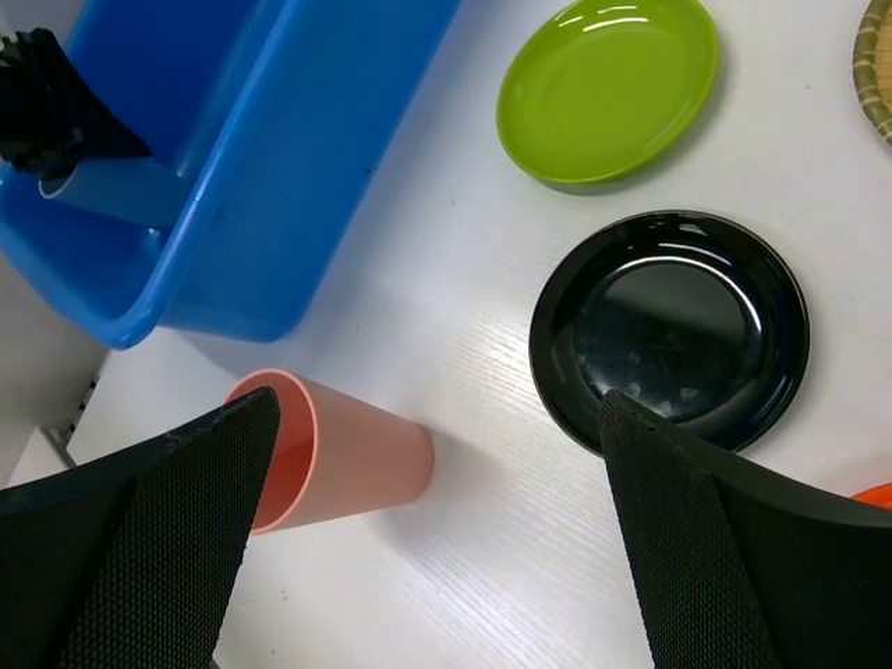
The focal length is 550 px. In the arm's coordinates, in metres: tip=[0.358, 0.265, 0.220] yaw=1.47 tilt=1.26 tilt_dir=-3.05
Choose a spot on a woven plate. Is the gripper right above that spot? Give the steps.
Woven plate: at (871, 63)
Going straight down, the gripper lands at: (632, 465)
Gap right in the image: about 0.151 m
Gap up in the image: about 0.194 m
Image right, in the arm's axes = (cos(yaw), sin(yaw)) = (cos(1.47), sin(1.47)) = (0.101, 0.995)
Image up, in the arm's axes = (-sin(yaw), cos(yaw)) = (-0.995, 0.101)
Move = gap right * image right + gap up * image up = 0.151 * (0.101, 0.995) + 0.194 * (-0.995, 0.101) = (-0.178, 0.170) m
Target = tip + move = (0.358, 0.265) + (-0.178, 0.170) = (0.180, 0.435) m
Length of the move = sqrt((-0.178)^2 + 0.170^2) = 0.246 m
Lined up (within 0.02 m)? 0.246 >= 0.02, so no
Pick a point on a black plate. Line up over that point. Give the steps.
Black plate: at (673, 310)
Going straight down, the gripper lands at: (632, 465)
Gap right in the image: about 0.036 m
Gap up in the image: about 0.085 m
Image right, in the arm's axes = (cos(yaw), sin(yaw)) = (cos(1.47), sin(1.47)) = (0.101, 0.995)
Image up, in the arm's axes = (-sin(yaw), cos(yaw)) = (-0.995, 0.101)
Move = gap right * image right + gap up * image up = 0.036 * (0.101, 0.995) + 0.085 * (-0.995, 0.101) = (-0.081, 0.044) m
Target = tip + move = (0.358, 0.265) + (-0.081, 0.044) = (0.277, 0.309) m
Length of the move = sqrt((-0.081)^2 + 0.044^2) = 0.092 m
Lined up to begin with (within 0.02 m)? 0.092 >= 0.02, so no
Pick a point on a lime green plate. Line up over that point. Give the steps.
Lime green plate: at (602, 89)
Going straight down, the gripper lands at: (632, 465)
Gap right in the image: about 0.011 m (as if seen from straight overhead; perspective puts the point's pixel left of the landing spot)
Gap up in the image: about 0.252 m
Image right, in the arm's axes = (cos(yaw), sin(yaw)) = (cos(1.47), sin(1.47)) = (0.101, 0.995)
Image up, in the arm's axes = (-sin(yaw), cos(yaw)) = (-0.995, 0.101)
Move = gap right * image right + gap up * image up = 0.011 * (0.101, 0.995) + 0.252 * (-0.995, 0.101) = (-0.250, 0.036) m
Target = tip + move = (0.358, 0.265) + (-0.250, 0.036) = (0.108, 0.301) m
Length of the move = sqrt((-0.250)^2 + 0.036^2) = 0.253 m
Lined up to begin with (within 0.02 m)? 0.253 >= 0.02, so no
